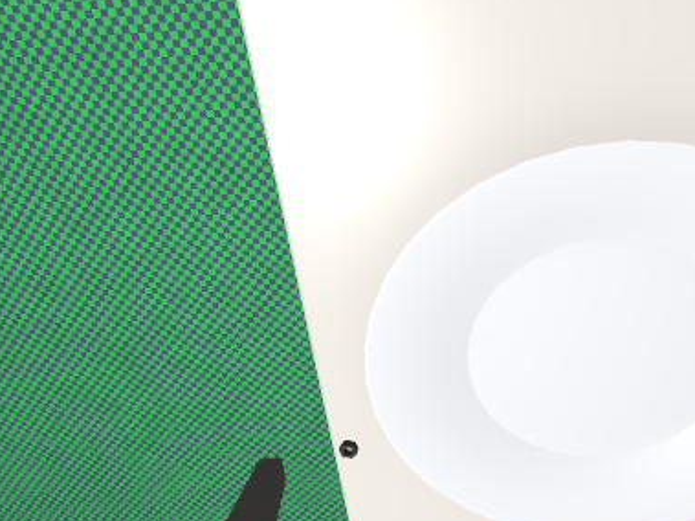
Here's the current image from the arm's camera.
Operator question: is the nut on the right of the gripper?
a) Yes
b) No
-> b
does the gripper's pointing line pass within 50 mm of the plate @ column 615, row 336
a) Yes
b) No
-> b
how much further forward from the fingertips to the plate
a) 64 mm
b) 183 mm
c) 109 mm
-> b
